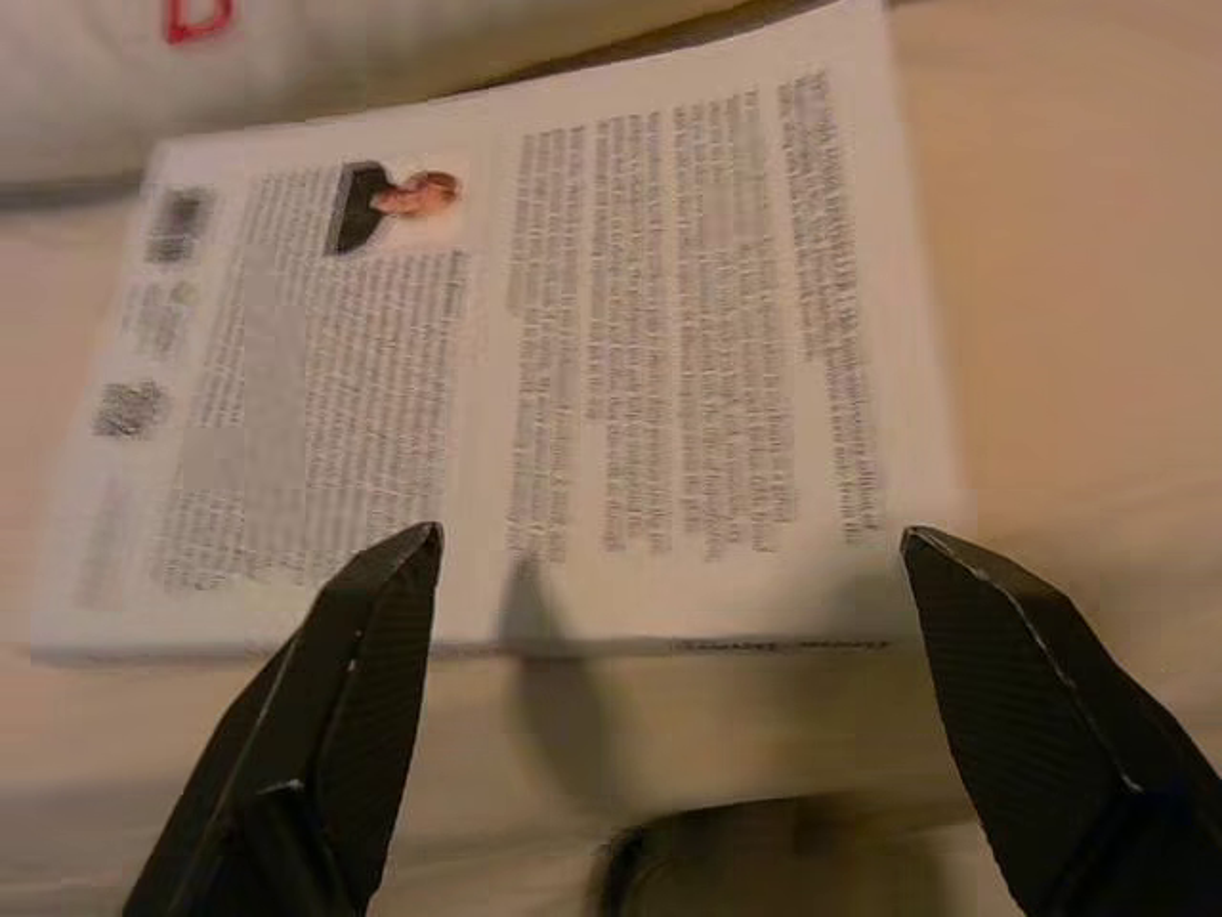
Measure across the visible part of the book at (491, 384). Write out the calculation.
Real size: about 19.5 cm
Opposite edges: (65, 457), (933, 309)
Apparent size = sqrt((933 - 65)^2 + (457 - 309)^2) = 881 px
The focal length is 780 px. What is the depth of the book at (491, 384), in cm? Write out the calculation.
Distance from the camera = focal length * real size / apparent size = 780 * 19.5 / 881 = 17.3 cm
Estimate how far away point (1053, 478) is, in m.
0.134
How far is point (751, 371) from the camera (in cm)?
15.2
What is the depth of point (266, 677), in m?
0.076
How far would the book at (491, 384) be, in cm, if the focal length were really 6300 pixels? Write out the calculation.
Distance from the camera = focal length * real size / apparent size = 6300 * 19.5 / 881 = 139.4 cm
